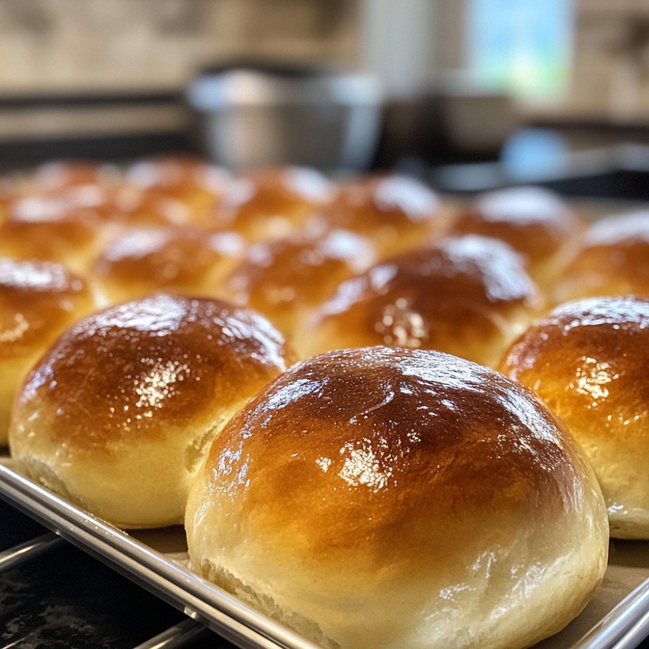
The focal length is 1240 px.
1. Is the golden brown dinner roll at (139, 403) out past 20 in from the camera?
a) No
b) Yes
a
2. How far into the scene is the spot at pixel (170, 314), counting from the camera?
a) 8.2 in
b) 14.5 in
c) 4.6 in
b
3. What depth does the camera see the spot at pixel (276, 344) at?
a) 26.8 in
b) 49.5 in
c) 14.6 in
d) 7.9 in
c
